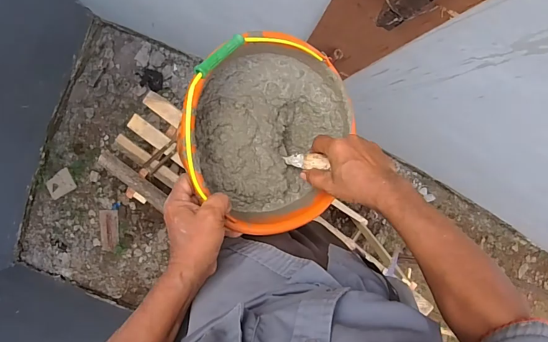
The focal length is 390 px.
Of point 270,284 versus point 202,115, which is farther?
point 202,115

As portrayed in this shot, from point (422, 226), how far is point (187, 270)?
0.900ft

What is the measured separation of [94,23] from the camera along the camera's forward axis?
228.4 cm

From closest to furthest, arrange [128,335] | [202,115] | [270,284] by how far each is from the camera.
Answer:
1. [128,335]
2. [270,284]
3. [202,115]

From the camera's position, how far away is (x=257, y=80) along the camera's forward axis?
57.8 cm

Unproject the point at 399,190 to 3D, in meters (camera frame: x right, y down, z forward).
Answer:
(0.154, 0.023, 0.454)

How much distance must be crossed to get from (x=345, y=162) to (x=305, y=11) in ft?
1.957

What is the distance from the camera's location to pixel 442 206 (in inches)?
111.03

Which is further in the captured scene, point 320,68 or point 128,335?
point 320,68

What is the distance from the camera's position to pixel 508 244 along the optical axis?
2.842 metres

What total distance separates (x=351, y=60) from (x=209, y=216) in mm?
860

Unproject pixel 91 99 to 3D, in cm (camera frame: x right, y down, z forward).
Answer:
(-123.5, -49.6, 237.6)

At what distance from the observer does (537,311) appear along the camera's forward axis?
2915 mm

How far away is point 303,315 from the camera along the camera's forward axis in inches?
12.42

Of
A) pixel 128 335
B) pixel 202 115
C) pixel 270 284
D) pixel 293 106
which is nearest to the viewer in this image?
pixel 128 335

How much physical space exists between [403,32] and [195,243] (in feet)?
2.051

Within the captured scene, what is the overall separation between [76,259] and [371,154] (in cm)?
254.5

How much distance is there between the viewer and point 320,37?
104.6 centimetres

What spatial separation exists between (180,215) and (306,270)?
16.1cm

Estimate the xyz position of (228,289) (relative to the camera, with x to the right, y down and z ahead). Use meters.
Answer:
(-0.055, 0.143, 0.449)

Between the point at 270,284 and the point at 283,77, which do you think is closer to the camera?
the point at 270,284

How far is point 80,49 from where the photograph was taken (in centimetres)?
226.5

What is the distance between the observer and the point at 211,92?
0.555 metres
